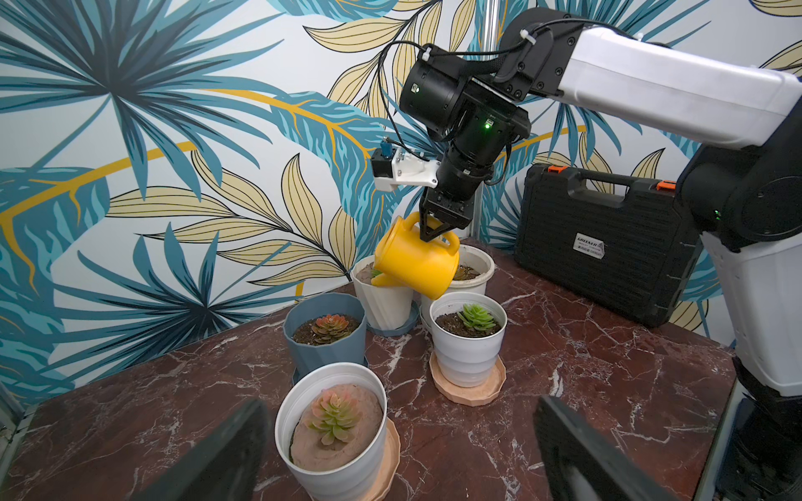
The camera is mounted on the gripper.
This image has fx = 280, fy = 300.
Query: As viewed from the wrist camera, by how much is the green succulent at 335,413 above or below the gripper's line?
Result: The up/down offset of the green succulent at 335,413 from the tool axis, in the tool frame, is 22.7 cm down.
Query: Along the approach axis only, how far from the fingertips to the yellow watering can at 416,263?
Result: For the fingertips to be even with the yellow watering can at 416,263, the arm must advance 32.5 cm.
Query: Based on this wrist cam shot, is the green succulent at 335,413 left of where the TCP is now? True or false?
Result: True
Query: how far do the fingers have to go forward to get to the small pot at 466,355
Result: Along the tool axis, the small pot at 466,355 sits beyond the tool tip by 26.2 cm.
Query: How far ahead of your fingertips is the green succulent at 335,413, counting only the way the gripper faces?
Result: Counting only the direction the gripper points, the green succulent at 335,413 is ahead of the jaw tips by 15.5 cm.
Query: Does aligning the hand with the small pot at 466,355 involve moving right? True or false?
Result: True
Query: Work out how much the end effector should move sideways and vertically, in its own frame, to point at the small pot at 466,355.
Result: The alignment correction needed for the small pot at 466,355 in the tool frame is 10.4 cm to the right and 25.3 cm down.
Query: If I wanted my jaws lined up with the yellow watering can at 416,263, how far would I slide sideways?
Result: Lining my fingers up with the yellow watering can at 416,263 takes a sideways move of 2.5 cm to the right.
